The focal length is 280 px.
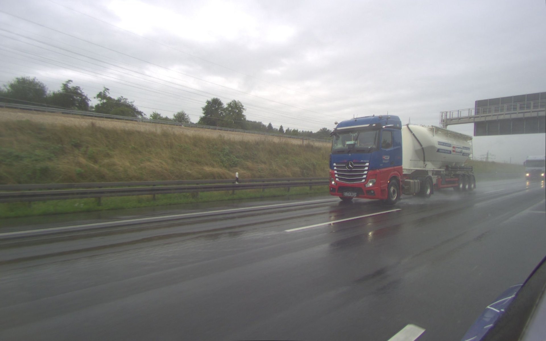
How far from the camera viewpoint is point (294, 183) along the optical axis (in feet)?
55.6

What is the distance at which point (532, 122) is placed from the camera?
112 feet

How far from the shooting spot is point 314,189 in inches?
704

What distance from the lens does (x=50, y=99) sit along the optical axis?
2590 inches

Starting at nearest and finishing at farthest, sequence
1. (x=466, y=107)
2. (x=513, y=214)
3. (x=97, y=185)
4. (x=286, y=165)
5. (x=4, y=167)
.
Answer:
1. (x=513, y=214)
2. (x=97, y=185)
3. (x=4, y=167)
4. (x=286, y=165)
5. (x=466, y=107)

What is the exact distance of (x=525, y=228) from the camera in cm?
696

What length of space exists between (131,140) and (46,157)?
490 cm

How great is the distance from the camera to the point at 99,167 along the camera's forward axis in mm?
13060

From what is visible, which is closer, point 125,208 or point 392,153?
point 125,208

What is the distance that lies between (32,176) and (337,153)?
12957 mm

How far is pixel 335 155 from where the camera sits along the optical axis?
1280 cm

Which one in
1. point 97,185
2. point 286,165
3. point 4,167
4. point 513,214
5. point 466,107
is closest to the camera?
point 513,214

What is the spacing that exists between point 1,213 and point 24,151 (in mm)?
5808

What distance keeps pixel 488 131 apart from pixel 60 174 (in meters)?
45.9

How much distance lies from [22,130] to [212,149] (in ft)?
34.9

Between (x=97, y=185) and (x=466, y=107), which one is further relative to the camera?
(x=466, y=107)

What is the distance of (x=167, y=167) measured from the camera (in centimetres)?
1562

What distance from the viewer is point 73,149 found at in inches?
526

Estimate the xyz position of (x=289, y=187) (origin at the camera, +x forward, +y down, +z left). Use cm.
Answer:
(1712, 119, -119)

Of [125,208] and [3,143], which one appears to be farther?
[3,143]

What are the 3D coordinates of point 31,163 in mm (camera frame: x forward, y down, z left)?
(12065, -162, 10180)

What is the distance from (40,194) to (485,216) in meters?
14.2

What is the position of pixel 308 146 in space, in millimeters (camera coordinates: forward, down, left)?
(29837, -2114, -4171)
